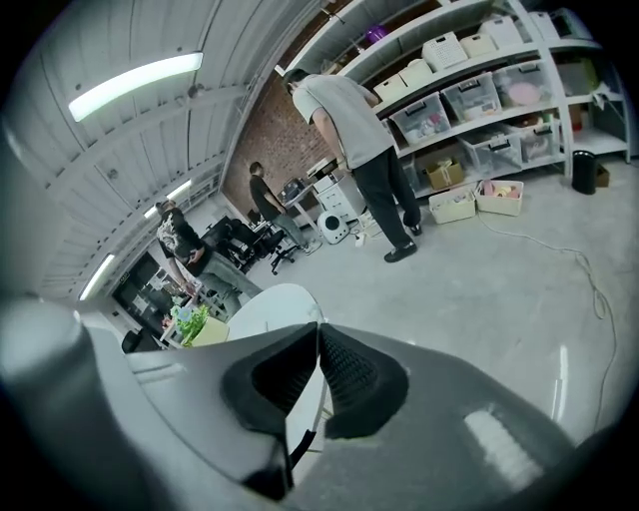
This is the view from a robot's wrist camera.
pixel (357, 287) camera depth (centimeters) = 113.0
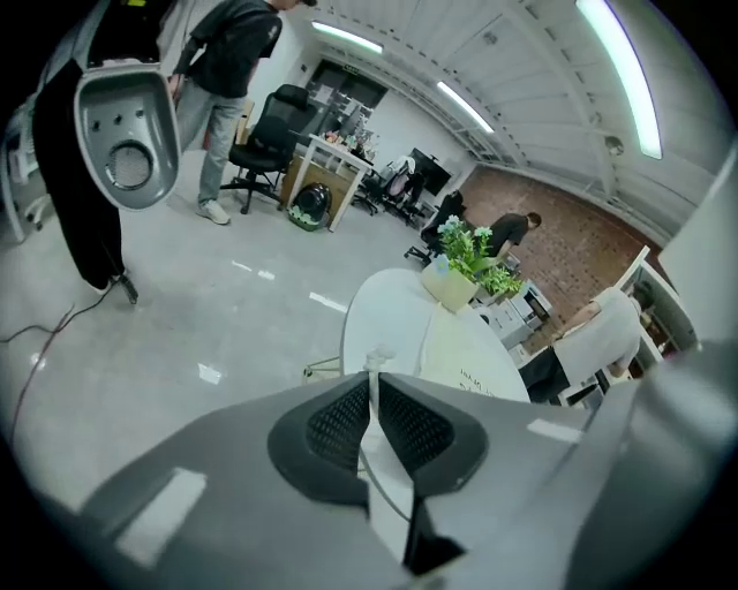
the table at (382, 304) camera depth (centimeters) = 24.7
